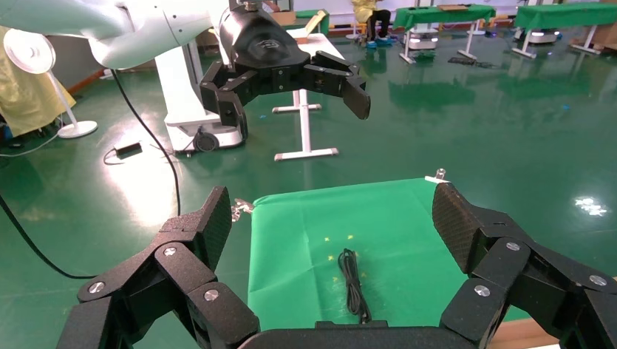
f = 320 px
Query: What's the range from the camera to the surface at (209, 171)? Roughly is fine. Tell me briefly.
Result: About 1.9 meters.
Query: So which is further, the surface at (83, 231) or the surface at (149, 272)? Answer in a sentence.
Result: It's the surface at (83, 231).
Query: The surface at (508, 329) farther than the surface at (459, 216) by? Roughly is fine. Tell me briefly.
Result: 0.5 meters behind.
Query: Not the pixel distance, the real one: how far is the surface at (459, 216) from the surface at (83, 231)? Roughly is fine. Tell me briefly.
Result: Straight line: 1.8 meters.
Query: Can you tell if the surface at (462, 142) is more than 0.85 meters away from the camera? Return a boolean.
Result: true
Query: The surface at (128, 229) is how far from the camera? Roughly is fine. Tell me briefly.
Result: 1.5 meters, roughly.
